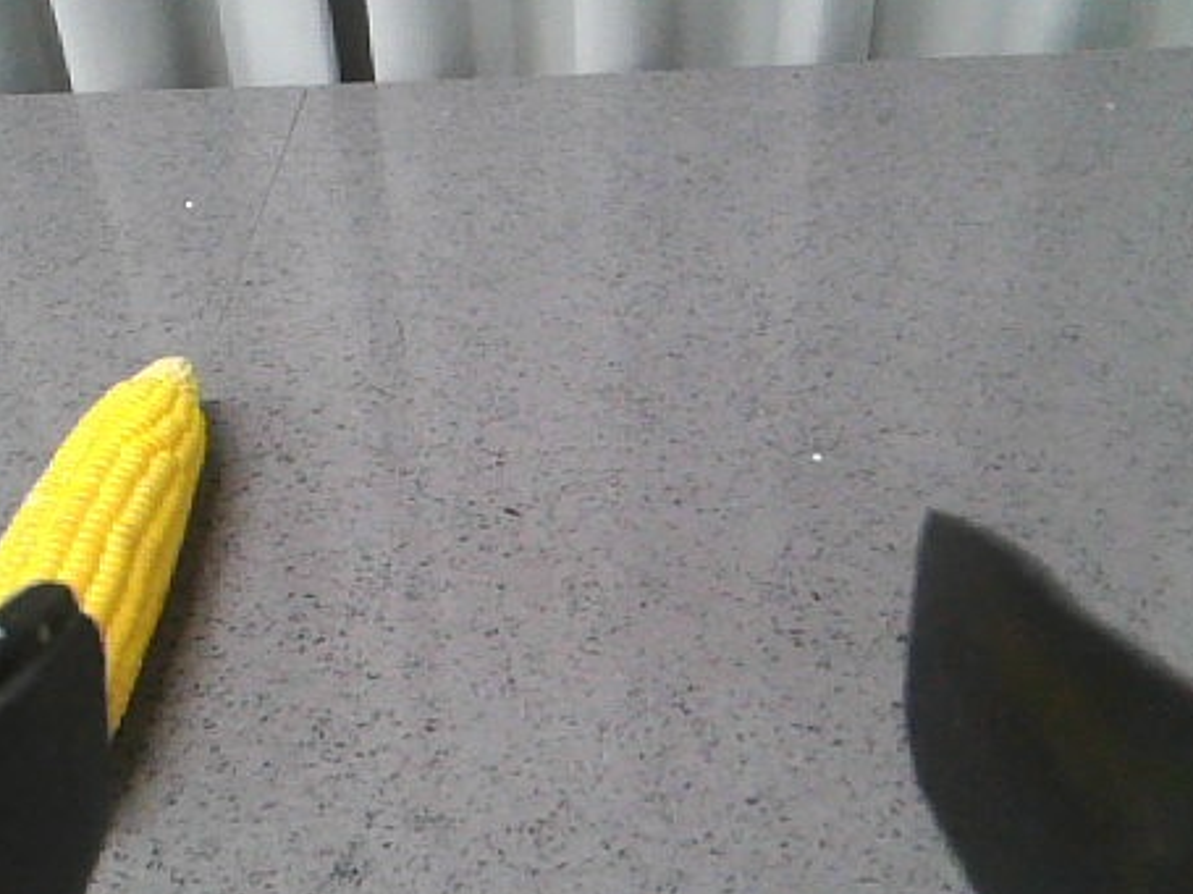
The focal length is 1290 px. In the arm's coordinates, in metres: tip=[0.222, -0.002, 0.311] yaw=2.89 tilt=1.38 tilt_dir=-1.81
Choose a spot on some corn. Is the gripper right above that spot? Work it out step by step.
Corn: at (98, 525)
Where the gripper would land: below the picture
Offset right in the picture ~ -0.130 m
Offset up in the picture ~ 0.199 m
Picture right, in the arm's axes = (cos(yaw), sin(yaw)) = (cos(2.89), sin(2.89)) = (-0.969, 0.249)
Picture up, in the arm's axes = (-sin(yaw), cos(yaw)) = (-0.249, -0.969)
Move = offset right * picture right + offset up * picture up = -0.130 * (-0.969, 0.249) + 0.199 * (-0.249, -0.969) = (0.076, -0.225) m
New position = tip + move = (0.222, -0.002) + (0.076, -0.225) = (0.298, -0.227) m
Distance to move = sqrt(0.076**2 + (-0.225)**2) = 0.237 m
Lined up (within 0.02 m)? 0.237 >= 0.02, so no
